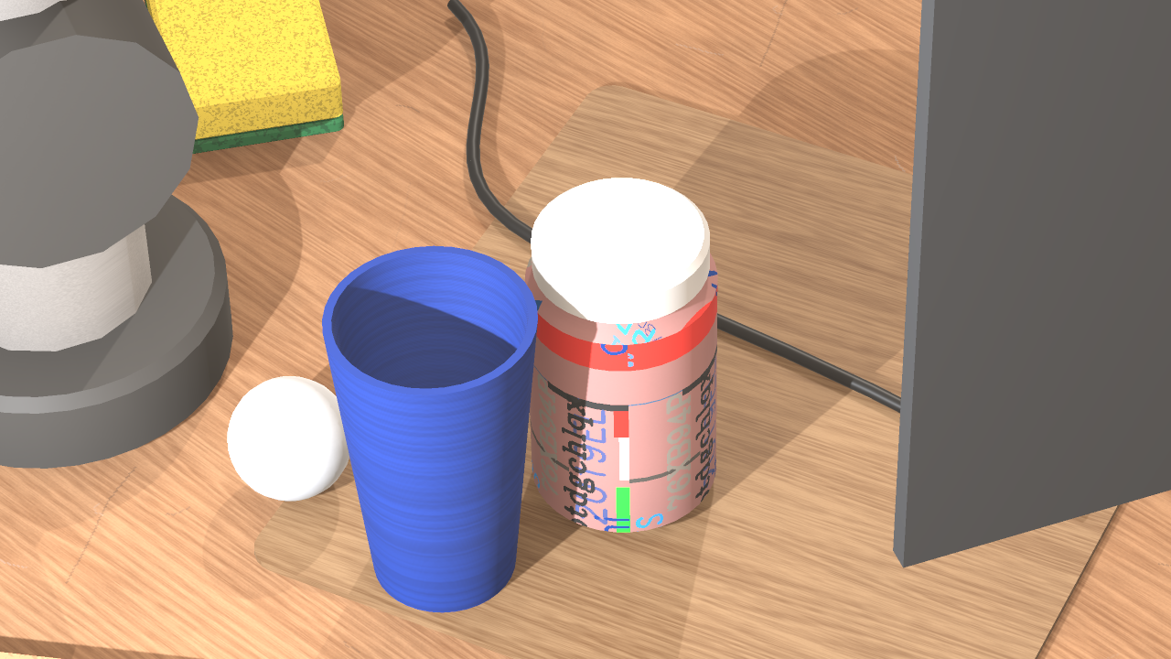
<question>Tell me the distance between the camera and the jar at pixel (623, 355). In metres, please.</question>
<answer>1.29 m</answer>
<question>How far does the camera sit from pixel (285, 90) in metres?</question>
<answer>1.49 m</answer>
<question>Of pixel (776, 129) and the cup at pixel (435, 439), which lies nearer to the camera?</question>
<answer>the cup at pixel (435, 439)</answer>
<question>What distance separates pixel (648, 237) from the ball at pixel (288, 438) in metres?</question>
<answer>0.15 m</answer>
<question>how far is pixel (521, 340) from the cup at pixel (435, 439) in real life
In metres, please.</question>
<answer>0.05 m</answer>
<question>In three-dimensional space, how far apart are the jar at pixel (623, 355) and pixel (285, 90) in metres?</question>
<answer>0.26 m</answer>
